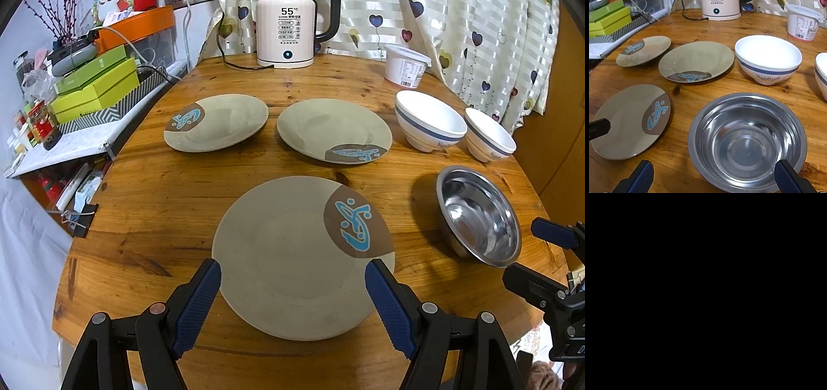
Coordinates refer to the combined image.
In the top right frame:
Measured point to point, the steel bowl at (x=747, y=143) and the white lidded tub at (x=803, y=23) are 38.2 cm apart.
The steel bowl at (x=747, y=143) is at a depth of 19.9 cm.
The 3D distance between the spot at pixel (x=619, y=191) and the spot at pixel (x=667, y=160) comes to 13.2 cm.
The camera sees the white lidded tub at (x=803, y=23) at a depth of 36.8 cm.
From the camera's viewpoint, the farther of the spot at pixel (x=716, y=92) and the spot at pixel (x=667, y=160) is the spot at pixel (x=716, y=92).
